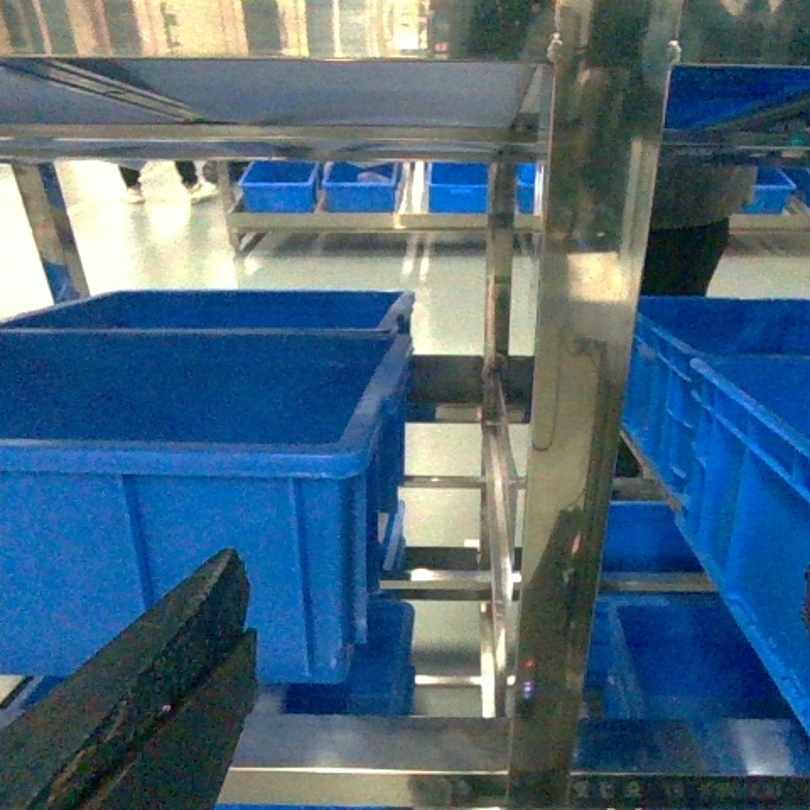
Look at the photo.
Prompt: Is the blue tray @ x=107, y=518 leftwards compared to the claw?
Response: Yes.

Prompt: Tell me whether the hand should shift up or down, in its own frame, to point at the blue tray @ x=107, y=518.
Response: Down.

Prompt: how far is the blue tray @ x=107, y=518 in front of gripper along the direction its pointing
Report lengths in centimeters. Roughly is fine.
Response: Approx. 25 centimeters.

